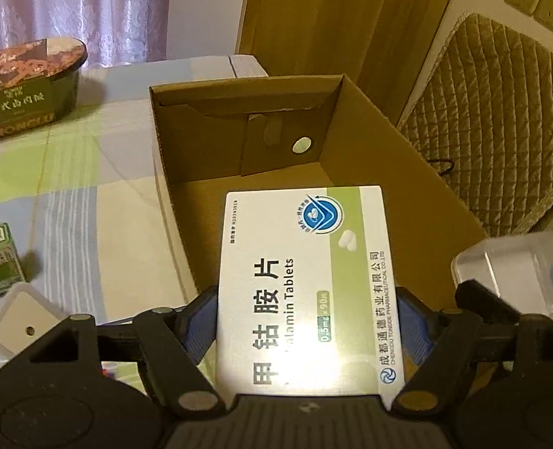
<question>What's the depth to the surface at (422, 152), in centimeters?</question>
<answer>Approximately 82.4 centimeters.</answer>
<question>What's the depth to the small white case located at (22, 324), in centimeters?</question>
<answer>Approximately 23.9 centimeters.</answer>
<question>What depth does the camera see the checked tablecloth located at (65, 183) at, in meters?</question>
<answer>Approximately 0.387 meters.</answer>
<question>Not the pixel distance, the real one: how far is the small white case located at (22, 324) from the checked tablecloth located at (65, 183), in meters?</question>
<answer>Approximately 0.199 meters.</answer>
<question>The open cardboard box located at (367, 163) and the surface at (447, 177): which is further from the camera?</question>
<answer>The surface at (447, 177).</answer>
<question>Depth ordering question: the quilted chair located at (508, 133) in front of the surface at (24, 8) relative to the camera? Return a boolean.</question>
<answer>True</answer>
